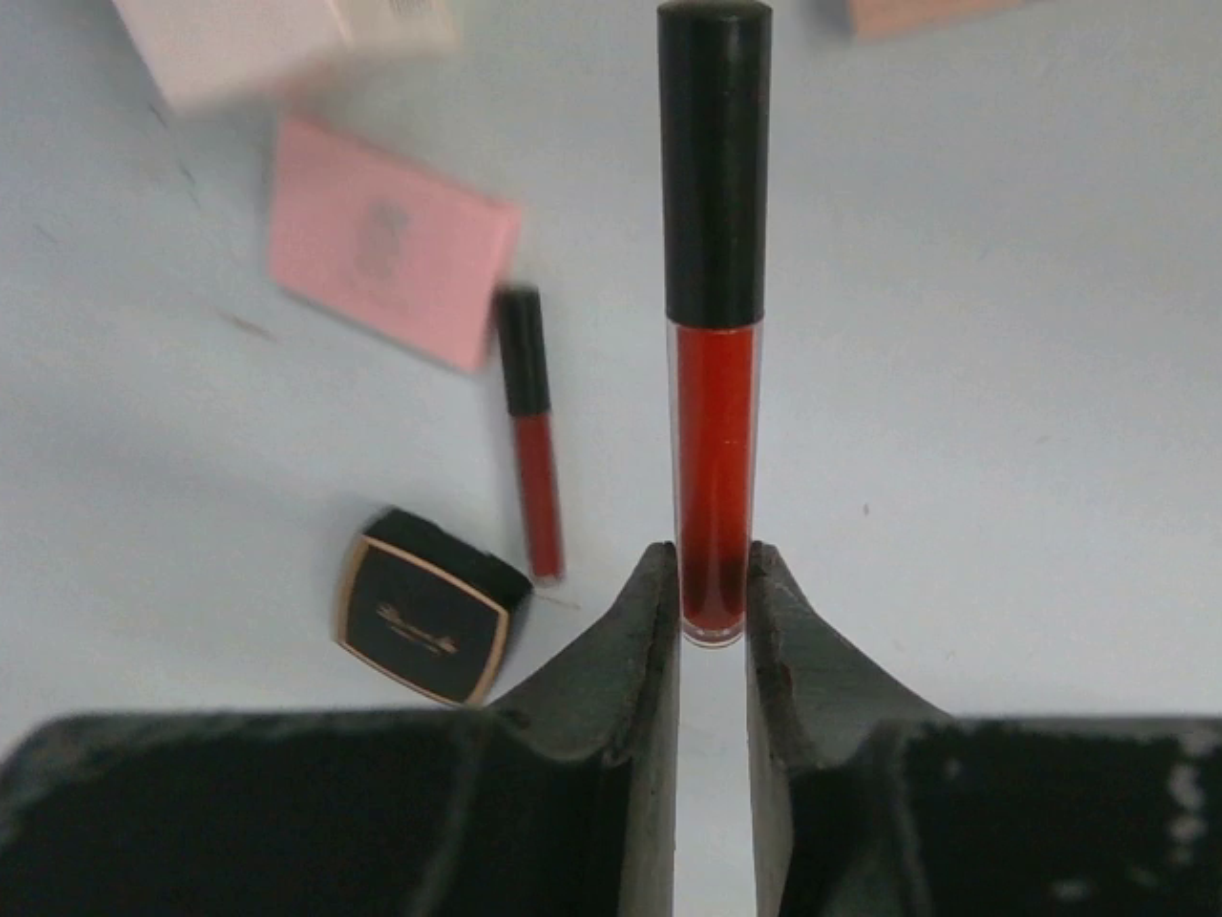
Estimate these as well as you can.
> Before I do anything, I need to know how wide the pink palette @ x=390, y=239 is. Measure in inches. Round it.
3 in, roughly.
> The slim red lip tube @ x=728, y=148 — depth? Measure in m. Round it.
0.10 m.
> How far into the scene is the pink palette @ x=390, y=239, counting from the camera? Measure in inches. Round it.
Around 10 in.
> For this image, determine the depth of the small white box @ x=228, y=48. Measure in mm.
Approximately 188 mm.
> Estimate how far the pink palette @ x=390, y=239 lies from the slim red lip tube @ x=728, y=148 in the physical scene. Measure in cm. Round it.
Estimated: 18 cm.
